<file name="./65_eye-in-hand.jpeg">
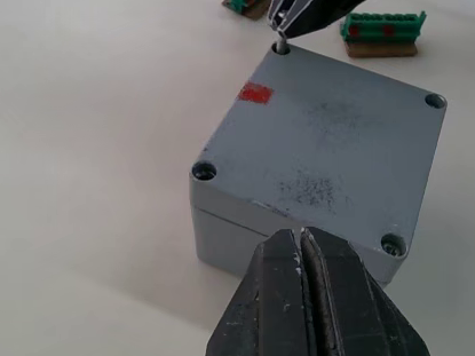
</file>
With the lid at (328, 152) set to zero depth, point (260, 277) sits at -6.4 centimeters.
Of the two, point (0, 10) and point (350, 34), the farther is point (0, 10).
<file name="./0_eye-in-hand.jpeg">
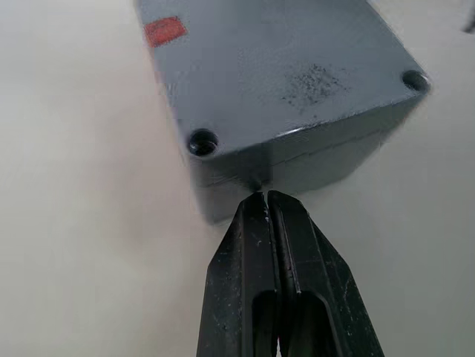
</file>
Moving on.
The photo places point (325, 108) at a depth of 7.3 centimeters.
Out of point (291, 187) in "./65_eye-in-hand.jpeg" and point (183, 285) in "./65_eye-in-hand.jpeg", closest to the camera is point (291, 187) in "./65_eye-in-hand.jpeg".
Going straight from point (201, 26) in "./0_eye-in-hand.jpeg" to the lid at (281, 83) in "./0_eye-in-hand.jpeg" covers 3.1 centimeters.
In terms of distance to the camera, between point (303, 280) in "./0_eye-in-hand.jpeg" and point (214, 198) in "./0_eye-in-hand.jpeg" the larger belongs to point (214, 198) in "./0_eye-in-hand.jpeg".
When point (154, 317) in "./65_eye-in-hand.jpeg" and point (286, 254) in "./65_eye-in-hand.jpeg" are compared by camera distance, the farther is point (154, 317) in "./65_eye-in-hand.jpeg".
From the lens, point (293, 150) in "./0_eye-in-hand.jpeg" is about 7.7 centimeters away.
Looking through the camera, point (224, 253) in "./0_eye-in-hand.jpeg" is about 6.7 centimeters away.
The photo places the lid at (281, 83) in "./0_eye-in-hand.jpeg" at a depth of 7.8 centimeters.
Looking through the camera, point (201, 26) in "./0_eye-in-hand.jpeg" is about 8.6 centimeters away.
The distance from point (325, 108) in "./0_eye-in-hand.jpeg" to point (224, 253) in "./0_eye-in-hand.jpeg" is 4.4 centimeters.
